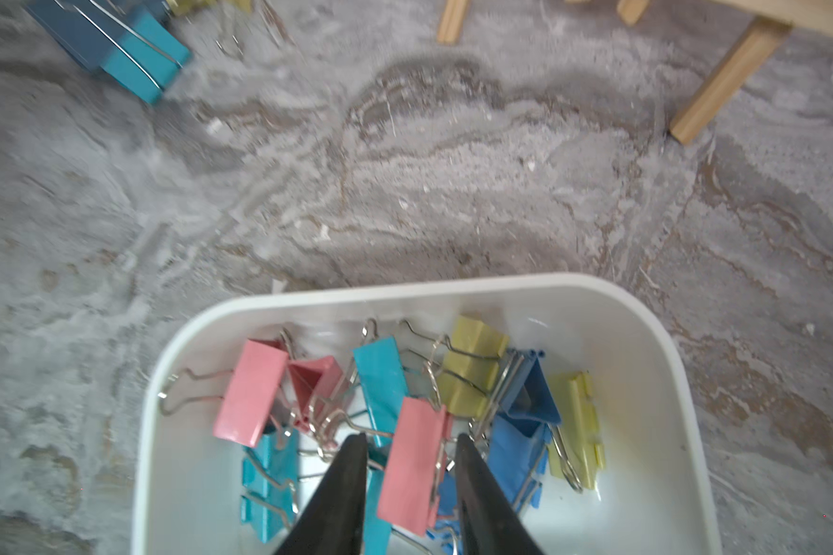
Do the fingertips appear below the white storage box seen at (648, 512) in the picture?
No
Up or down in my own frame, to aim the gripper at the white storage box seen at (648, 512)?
Down
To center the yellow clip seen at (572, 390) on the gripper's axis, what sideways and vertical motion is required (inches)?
Right 3.7 inches, down 2.1 inches
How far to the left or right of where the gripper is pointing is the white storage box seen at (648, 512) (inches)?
Right 4.7 inches
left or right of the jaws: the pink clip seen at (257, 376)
Left
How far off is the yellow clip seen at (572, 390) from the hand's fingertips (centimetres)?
13.0 centimetres
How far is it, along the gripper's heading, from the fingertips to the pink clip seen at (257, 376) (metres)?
0.070 metres
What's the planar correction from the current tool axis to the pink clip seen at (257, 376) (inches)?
Left 3.4 inches, down 1.6 inches
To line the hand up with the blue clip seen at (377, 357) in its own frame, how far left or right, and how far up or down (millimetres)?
Left 20 millimetres, down 33 millimetres
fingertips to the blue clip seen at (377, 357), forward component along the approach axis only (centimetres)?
7.6 centimetres
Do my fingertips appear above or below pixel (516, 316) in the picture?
Below
